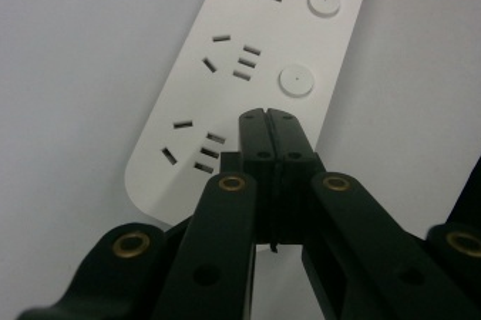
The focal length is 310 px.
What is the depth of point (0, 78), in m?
0.157
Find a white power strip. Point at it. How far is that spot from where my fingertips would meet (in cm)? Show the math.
Where the fingertips would meet: at (271, 155), depth ~ 11.2 cm
White power strip: at (261, 57), depth ~ 13.5 cm
Ahead = object depth - fingertip depth = 13.5 - 11.2 = 2.3 cm
Right of the fingertips ~ -0.2 cm
Down from the fingertips ~ -4.2 cm
Straight-line distance = sqrt(ahead**2 + right**2 + down**2) = sqrt(2.3**2 + (-0.2)**2 + (-4.2)**2) = 4.8 cm
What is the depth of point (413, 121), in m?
0.165
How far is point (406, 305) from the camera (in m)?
0.046
